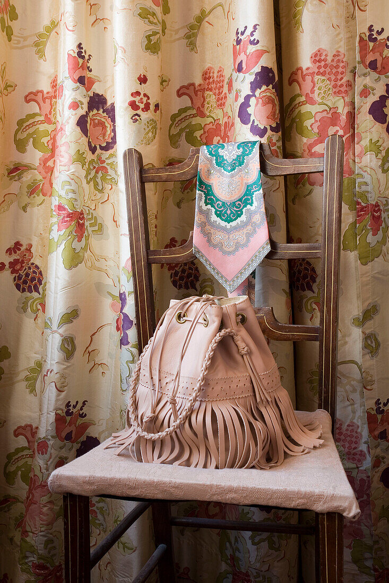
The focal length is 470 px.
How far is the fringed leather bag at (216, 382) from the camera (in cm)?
65.3
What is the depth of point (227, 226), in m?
0.862
